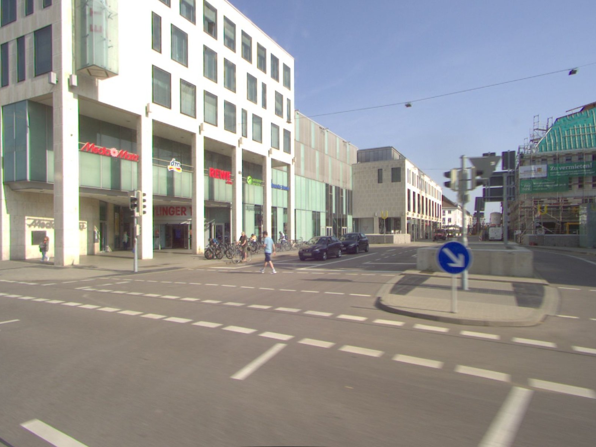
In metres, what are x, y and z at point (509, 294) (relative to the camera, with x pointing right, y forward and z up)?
(5.47, 9.71, -1.78)

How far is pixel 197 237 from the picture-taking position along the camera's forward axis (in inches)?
1116

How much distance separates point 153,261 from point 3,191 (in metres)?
9.88

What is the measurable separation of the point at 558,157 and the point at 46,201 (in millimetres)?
63375

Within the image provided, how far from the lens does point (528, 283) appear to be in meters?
11.5

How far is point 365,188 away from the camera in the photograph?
226ft

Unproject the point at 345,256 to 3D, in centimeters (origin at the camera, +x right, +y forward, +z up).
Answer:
(331, 2558, -223)

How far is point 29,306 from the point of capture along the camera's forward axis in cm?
805

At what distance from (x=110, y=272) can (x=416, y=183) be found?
221 feet

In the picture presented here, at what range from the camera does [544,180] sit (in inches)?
2188

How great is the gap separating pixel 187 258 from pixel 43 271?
378 inches

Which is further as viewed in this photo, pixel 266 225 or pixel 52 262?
pixel 266 225

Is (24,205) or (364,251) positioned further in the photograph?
(364,251)

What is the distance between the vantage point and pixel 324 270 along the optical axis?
15995 mm

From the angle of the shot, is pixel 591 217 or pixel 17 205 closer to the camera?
pixel 17 205

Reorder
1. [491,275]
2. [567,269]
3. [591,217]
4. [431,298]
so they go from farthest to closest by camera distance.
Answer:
[591,217]
[567,269]
[491,275]
[431,298]

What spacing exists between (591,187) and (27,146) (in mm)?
66427

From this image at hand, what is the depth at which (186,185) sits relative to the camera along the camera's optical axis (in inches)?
1251

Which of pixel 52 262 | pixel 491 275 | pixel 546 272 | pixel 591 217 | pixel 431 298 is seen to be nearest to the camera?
pixel 431 298

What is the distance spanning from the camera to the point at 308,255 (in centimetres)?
2163

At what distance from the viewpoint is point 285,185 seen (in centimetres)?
4751

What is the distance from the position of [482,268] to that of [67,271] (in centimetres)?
1764

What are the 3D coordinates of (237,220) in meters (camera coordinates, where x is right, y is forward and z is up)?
(-5.51, 32.89, 0.23)
